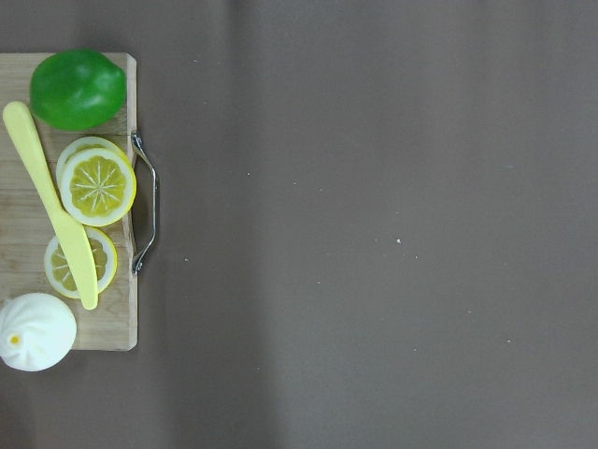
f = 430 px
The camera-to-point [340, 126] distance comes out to 35.4cm.
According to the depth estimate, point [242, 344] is 36.4cm from the camera.
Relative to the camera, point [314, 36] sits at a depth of 35.2cm.
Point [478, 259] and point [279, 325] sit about 17.3cm from each other.
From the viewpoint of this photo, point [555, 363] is 35.8cm away.
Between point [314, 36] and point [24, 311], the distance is 30.9cm.
